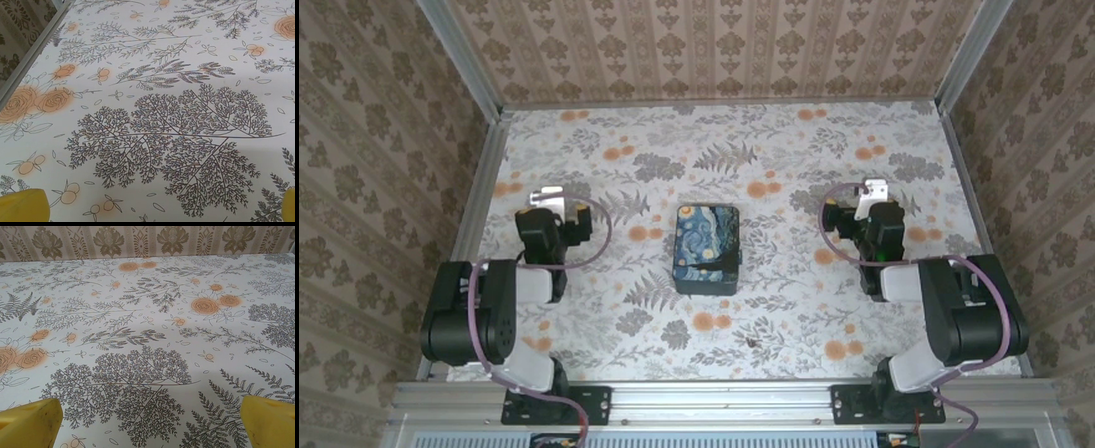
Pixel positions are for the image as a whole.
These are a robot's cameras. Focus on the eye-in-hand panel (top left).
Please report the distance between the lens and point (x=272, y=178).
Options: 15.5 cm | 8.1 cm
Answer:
15.5 cm
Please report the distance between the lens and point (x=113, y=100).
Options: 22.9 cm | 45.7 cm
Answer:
22.9 cm
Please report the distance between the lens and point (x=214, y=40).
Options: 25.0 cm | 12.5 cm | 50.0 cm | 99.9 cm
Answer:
25.0 cm
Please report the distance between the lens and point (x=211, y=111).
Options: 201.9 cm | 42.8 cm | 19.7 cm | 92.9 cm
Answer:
19.7 cm
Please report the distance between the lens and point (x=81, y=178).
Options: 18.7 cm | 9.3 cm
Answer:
18.7 cm
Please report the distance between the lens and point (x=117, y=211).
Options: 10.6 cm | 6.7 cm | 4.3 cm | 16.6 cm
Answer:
16.6 cm
